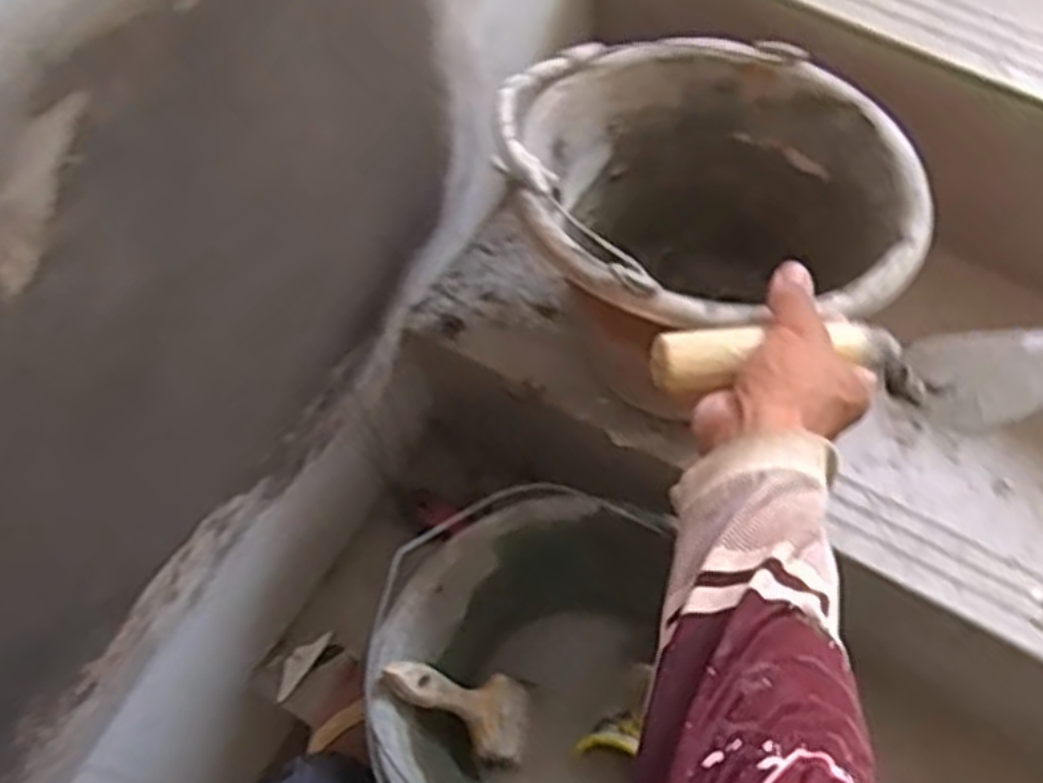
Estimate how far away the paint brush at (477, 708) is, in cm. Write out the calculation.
Edge pixels: (381, 680), (531, 701)
Real span parallel to the image plane ≈ 10.8 cm
Apparent span = √((531 − 381)² + (701 − 680)²) = 151 px
Focal length ≈ 1000 px
Depth = focal length × real span / apparent span = 1000 × 10.8 / 151 = 71.5 cm
